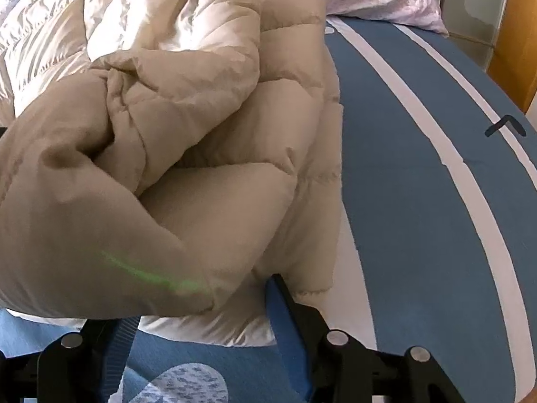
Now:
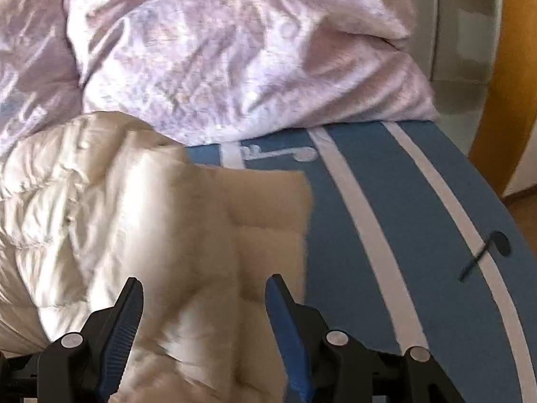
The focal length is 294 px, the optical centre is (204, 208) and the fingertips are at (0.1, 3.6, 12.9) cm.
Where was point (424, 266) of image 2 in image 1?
[451, 117]
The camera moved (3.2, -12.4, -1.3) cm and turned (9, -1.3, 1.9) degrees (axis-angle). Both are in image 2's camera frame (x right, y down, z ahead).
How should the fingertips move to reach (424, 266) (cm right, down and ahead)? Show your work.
Match in image 1: (451, 117)
Lens distortion: too large to triangulate
Depth ≈ 22.8 cm
Right of the camera ≈ 21.8 cm
Down from the camera ≈ 5.7 cm
From the fingertips = (right, down, depth) − fingertips = (21.8, 5.7, 22.8) − (0.1, 3.6, 12.9) = (21.7, 2.1, 9.9) cm
Between the fingers? no
